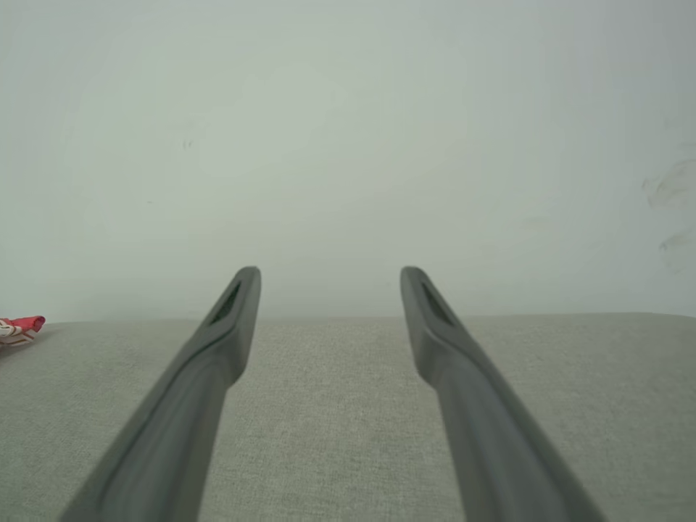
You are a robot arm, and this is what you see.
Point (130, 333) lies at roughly 0.50 metres from the camera.
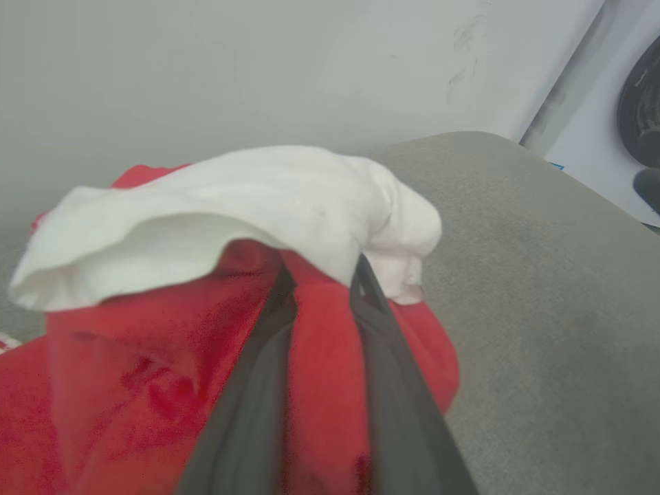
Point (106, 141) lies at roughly 0.41 metres from the camera.
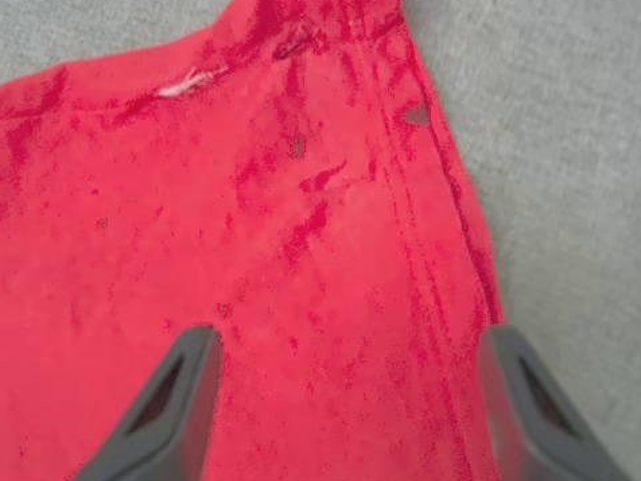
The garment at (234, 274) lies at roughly 0.21 metres from the camera.
